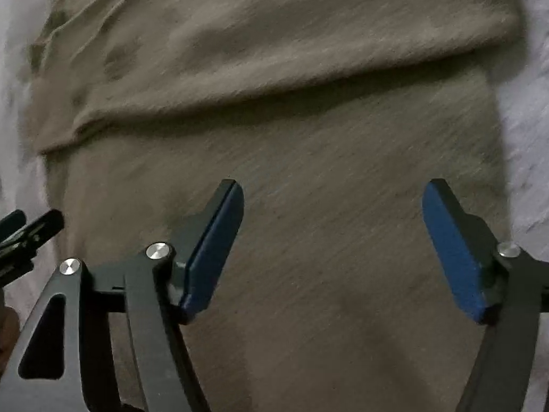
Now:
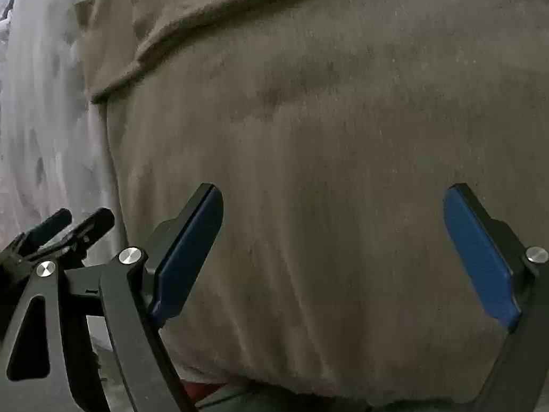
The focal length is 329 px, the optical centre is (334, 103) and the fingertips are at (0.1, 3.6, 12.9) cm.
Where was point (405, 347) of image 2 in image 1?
out of view
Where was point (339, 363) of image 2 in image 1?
out of view
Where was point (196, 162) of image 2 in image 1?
[117, 251]
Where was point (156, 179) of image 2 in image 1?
[88, 250]
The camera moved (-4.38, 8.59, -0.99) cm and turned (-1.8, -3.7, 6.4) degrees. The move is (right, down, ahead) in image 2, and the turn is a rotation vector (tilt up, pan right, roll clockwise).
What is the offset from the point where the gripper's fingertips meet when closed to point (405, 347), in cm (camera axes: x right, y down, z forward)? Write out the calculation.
Same point in image 1: out of view, so can't triangulate
Depth ≈ 15.2 cm
Right of the camera ≈ 4.2 cm
Down from the camera ≈ 14.4 cm
From the fingertips = (right, down, depth) − fingertips = (4.2, 14.4, 15.2) − (0.1, 3.6, 12.9) = (4.1, 10.8, 2.3) cm
Between the fingers? no
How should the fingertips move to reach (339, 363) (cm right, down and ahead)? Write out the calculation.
Same point in image 1: out of view, so can't triangulate
Depth ≈ 16.6 cm
Right of the camera ≈ 0.3 cm
Down from the camera ≈ 17.1 cm
From the fingertips = (right, down, depth) − fingertips = (0.3, 17.1, 16.6) − (0.1, 3.6, 12.9) = (0.2, 13.5, 3.7) cm
Between the fingers? no
